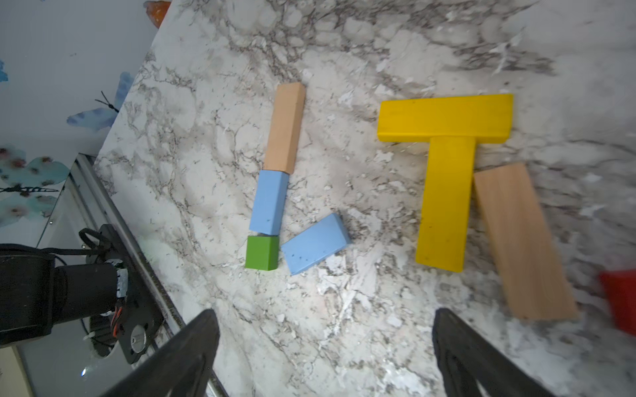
The left/right displacement of the green cube at (261,258) relative to the tool tip is 0.058 m to the left.
In the pointing direction, the distance still to close between the jaws and the green cube at (261,258) is 0.108 m.
The gap between the jaw tips and the short light blue block at (268,207) is about 0.146 m.
